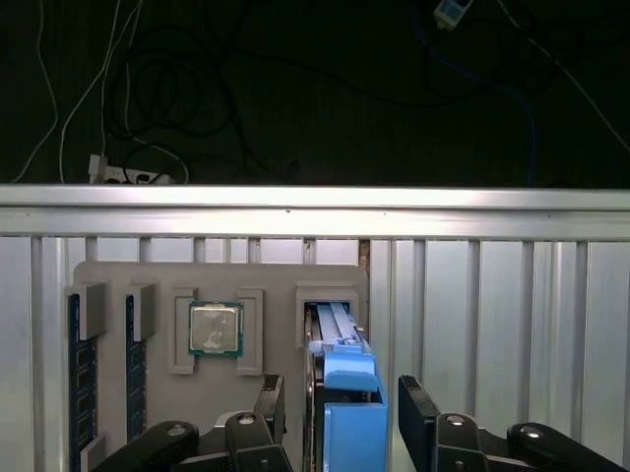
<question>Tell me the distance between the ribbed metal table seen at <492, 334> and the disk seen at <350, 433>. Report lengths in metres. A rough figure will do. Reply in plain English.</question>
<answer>Going straight from the ribbed metal table seen at <492, 334> to the disk seen at <350, 433> covers 0.20 metres.</answer>
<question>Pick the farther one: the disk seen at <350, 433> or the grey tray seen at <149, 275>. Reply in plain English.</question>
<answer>Of the disk seen at <350, 433> and the grey tray seen at <149, 275>, the one sitting further away is the grey tray.</answer>
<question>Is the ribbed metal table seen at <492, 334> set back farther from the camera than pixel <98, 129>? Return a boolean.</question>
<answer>false</answer>
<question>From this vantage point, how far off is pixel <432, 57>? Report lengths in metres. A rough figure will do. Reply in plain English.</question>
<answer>Along the camera's viewing axis, pixel <432, 57> is 1.11 metres out.</answer>
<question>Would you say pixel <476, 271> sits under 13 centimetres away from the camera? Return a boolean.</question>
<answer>false</answer>
